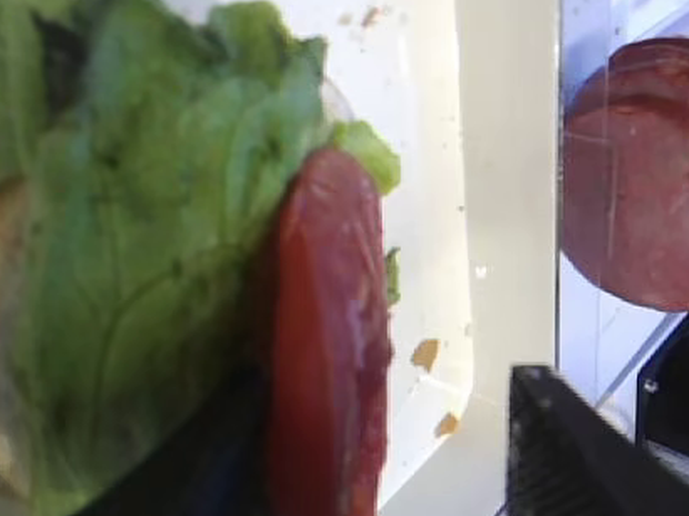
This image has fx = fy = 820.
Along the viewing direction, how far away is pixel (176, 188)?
10.6 cm.
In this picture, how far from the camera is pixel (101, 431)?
11.3 cm.
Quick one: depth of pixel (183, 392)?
11.5 cm.
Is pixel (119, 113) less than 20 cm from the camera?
Yes.
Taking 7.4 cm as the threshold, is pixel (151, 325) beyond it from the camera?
Yes.
